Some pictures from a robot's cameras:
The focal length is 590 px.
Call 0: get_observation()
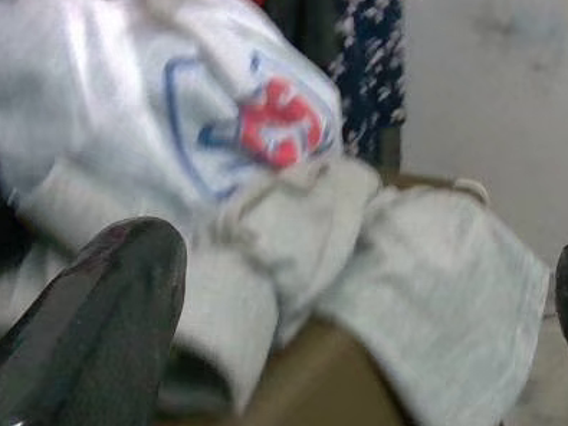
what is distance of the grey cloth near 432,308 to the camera ~14.0 inches.
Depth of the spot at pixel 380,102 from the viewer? ~49.3 inches.
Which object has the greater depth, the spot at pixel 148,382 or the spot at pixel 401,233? The spot at pixel 401,233.
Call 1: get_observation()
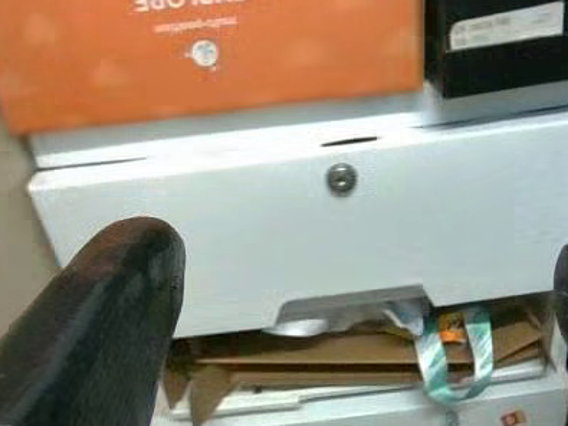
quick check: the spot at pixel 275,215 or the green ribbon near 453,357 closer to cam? The spot at pixel 275,215.
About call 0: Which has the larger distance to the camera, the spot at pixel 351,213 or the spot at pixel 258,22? The spot at pixel 258,22.
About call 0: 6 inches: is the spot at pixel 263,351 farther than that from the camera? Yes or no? Yes.
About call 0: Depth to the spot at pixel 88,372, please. ~2.5 inches.
